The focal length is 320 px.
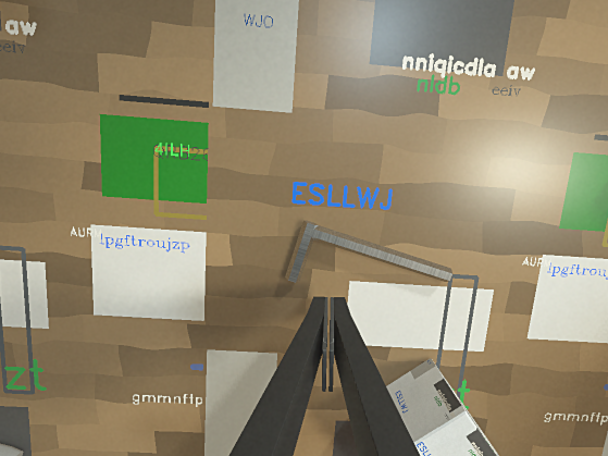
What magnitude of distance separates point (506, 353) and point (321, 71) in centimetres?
18.1

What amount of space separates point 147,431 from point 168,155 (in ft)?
0.506

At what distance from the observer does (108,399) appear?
0.185 meters

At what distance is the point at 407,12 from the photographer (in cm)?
14.7

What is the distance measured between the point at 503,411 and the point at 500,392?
1.3 centimetres

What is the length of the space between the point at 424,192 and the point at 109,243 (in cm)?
16.3

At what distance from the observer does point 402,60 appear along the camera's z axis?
15.1 centimetres

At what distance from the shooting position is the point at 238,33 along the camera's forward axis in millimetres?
150

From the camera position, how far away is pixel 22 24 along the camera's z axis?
0.492ft

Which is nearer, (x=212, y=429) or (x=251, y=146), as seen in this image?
(x=251, y=146)

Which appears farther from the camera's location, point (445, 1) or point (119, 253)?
point (119, 253)

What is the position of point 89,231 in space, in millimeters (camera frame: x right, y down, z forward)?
(-108, 1, 168)

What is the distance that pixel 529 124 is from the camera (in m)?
0.156

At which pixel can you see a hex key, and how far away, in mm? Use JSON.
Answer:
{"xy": [358, 248], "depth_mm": 161}

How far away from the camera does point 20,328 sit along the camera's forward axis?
0.177 m

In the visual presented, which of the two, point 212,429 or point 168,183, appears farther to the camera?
point 212,429

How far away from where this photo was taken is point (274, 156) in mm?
160

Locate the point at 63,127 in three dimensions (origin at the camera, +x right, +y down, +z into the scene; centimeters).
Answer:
(-11.5, -4.8, 15.8)
